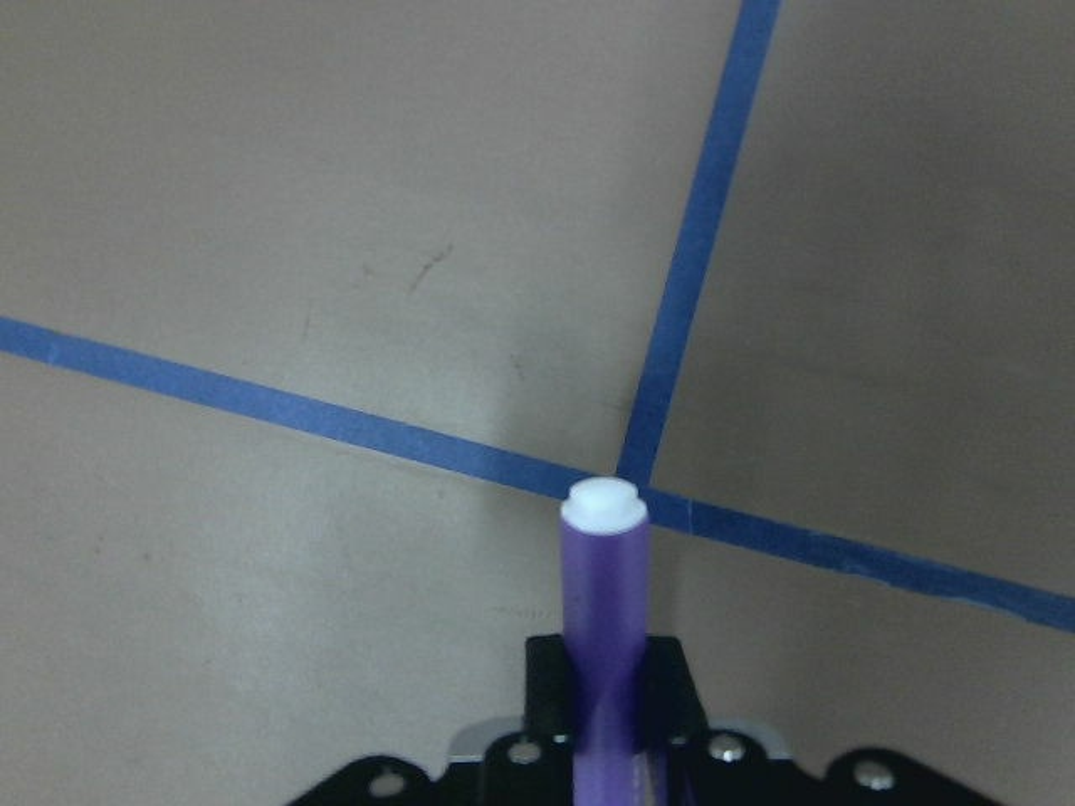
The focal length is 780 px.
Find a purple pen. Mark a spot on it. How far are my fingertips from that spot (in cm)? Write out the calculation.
Where the fingertips would meet: at (602, 685), depth ≈ 16.0 cm
Purple pen: at (602, 512), depth ≈ 13.4 cm
Ahead = object depth − fingertip depth = 13.4 − 16.0 = -2.6 cm
Right of the fingertips ≈ -0.2 cm
Down from the fingertips ≈ -3.9 cm
Total distance = √(ahead² + right² + down²) = √((-2.6)² + (-0.2)² + (-3.9)²) = 4.7 cm
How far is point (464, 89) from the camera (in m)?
0.212
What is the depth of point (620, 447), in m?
0.223
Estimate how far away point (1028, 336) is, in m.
0.214
